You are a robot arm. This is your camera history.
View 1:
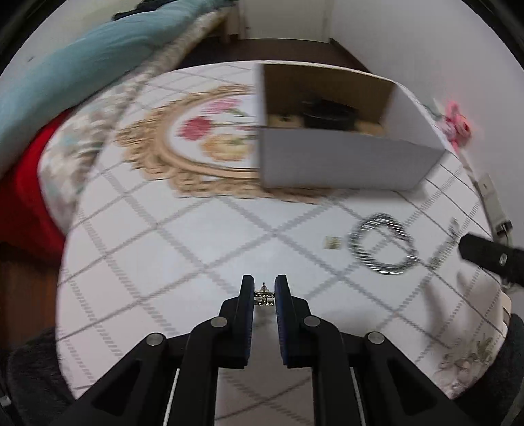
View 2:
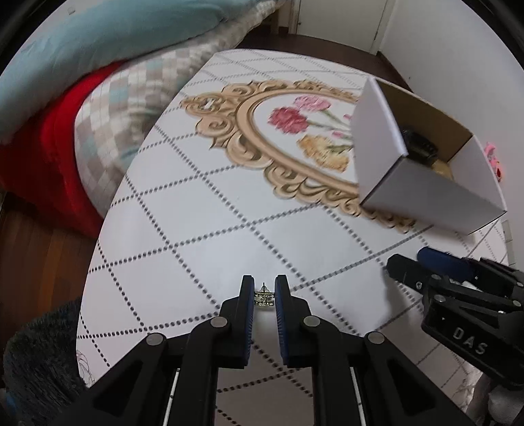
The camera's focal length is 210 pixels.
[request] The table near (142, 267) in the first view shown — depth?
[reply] ~0.158m
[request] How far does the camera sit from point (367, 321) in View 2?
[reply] ~0.133m
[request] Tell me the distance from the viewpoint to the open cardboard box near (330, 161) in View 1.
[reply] ~0.159m
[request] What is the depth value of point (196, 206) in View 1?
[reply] ~0.186m
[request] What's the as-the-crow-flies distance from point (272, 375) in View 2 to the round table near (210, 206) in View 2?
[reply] ~0.140m
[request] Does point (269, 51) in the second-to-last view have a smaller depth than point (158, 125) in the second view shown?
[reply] nope
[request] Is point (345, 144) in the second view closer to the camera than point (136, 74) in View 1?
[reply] yep
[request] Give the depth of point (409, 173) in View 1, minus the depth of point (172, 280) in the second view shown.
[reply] 0.025m
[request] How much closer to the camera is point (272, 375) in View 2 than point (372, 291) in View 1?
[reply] 0.034m
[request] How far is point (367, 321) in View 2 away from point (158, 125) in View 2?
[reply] ~0.287m
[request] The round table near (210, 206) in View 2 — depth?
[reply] ~0.168m
